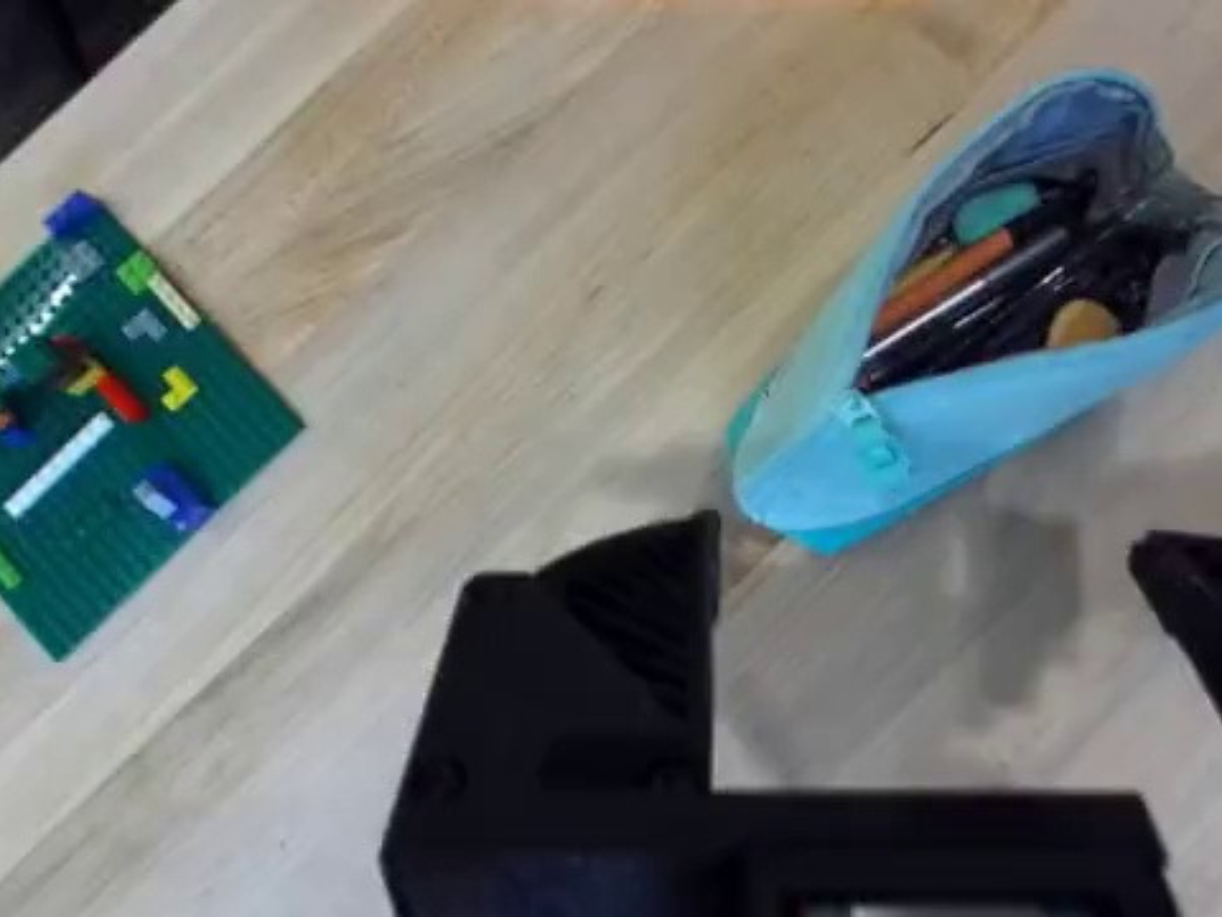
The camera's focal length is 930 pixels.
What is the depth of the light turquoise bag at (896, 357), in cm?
38.4
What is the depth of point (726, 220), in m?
0.442
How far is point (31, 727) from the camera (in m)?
0.439
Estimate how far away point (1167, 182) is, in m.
0.384
